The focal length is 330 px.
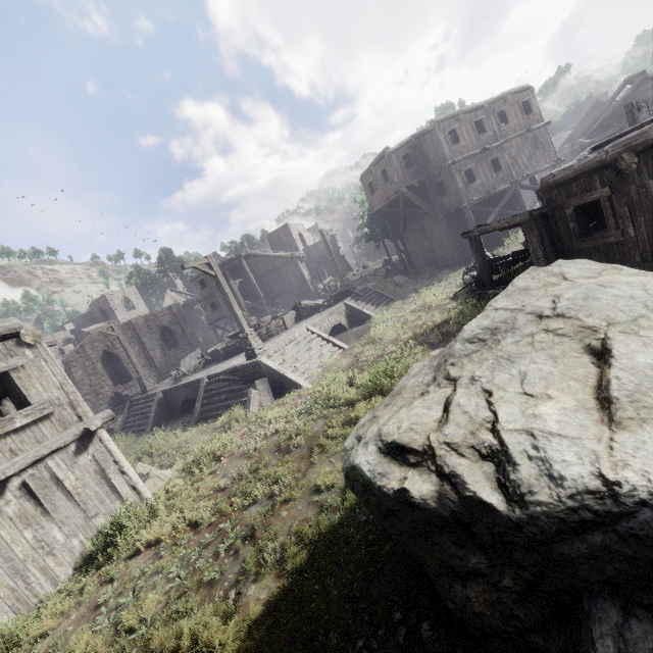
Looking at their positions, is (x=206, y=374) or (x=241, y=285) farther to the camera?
(x=241, y=285)

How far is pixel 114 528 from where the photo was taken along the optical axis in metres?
7.44

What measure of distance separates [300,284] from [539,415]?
1428 inches

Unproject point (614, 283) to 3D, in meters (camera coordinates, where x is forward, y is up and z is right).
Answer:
(4.71, 0.63, 4.16)

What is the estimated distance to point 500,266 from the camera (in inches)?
553

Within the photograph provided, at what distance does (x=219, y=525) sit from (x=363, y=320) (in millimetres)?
14412

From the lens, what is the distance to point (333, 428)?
835cm

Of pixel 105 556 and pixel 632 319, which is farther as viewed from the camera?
pixel 105 556

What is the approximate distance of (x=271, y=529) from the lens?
5.73m

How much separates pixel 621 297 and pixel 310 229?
2669 inches

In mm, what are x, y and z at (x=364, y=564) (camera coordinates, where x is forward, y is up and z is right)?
(4242, -3095, 497)

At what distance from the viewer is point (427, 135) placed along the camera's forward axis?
2195 centimetres

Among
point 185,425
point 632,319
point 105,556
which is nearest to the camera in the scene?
point 632,319

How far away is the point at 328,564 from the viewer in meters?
4.46

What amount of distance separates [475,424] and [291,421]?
7537 millimetres

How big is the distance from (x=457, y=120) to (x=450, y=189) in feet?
14.3

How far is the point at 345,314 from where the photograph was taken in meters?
19.3

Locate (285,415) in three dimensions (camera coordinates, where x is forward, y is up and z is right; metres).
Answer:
(10.50, -2.87, -1.33)

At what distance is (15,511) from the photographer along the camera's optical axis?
265 inches

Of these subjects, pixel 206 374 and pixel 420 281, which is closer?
pixel 206 374

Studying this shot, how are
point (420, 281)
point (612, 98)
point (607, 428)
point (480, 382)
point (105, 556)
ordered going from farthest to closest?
point (612, 98) → point (420, 281) → point (105, 556) → point (480, 382) → point (607, 428)

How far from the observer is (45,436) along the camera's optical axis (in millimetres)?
7465

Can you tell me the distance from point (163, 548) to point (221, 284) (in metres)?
9.66
